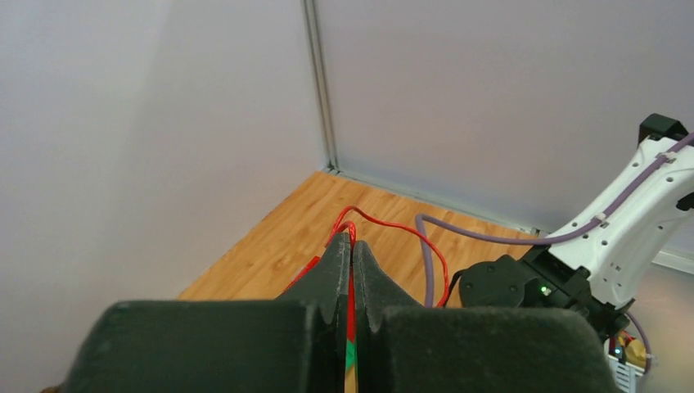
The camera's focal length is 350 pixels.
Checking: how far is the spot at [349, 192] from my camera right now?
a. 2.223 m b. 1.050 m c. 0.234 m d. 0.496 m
b
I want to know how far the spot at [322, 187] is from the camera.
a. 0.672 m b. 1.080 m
b
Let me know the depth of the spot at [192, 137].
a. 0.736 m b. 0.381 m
a
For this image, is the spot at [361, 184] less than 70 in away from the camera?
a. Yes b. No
a
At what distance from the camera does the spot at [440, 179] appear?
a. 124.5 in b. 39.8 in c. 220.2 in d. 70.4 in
b
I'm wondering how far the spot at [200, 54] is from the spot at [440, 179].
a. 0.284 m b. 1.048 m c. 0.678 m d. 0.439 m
c
